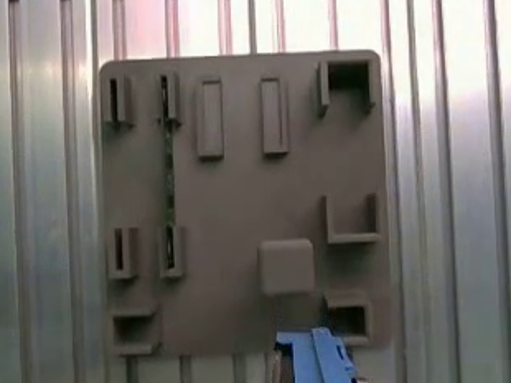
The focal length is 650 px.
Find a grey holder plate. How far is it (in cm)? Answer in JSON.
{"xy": [244, 162], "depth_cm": 47.2}
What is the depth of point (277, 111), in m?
0.469
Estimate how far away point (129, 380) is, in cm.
48.1
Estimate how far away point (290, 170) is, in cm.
47.3
